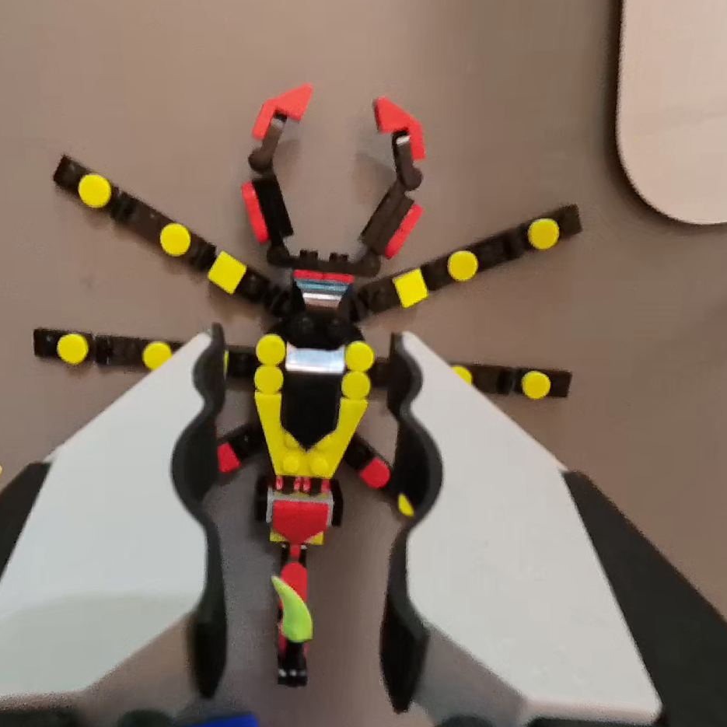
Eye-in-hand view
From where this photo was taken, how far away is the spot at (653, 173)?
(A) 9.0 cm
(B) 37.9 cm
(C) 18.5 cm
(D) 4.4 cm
C
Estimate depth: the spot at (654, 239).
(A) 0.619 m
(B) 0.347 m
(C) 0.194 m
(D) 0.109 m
C
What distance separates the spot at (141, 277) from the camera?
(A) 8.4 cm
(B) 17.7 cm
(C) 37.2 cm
B
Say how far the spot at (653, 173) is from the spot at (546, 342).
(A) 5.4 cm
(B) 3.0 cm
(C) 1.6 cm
A
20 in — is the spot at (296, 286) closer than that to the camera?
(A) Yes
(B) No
A
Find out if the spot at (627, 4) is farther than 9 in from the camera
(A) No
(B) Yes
A
